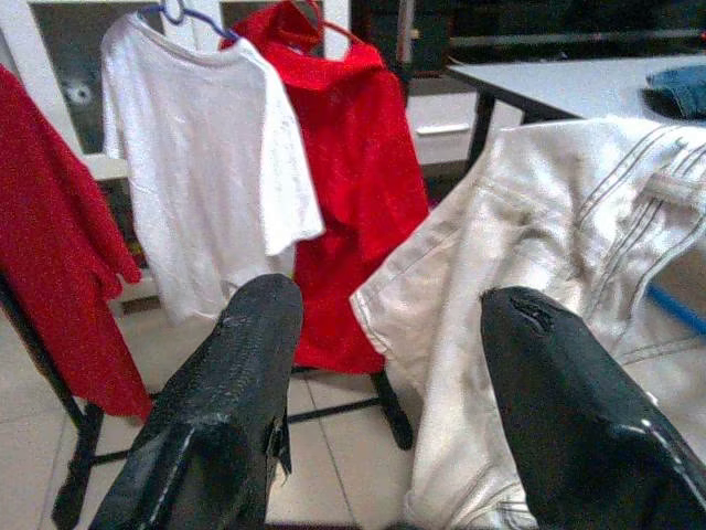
* **the point at 373,226 behind the point at 512,359 (depth) (inches):** 22
* **the point at 18,311 behind the point at 18,186 (depth) (inches):** 7
* **the point at 267,266 behind the point at 66,184 (depth) (inches):** 7
* **the point at 248,219 z distance from camera (inches):** 25
* **the point at 373,226 distance from the point at 248,219 (inches):** 7
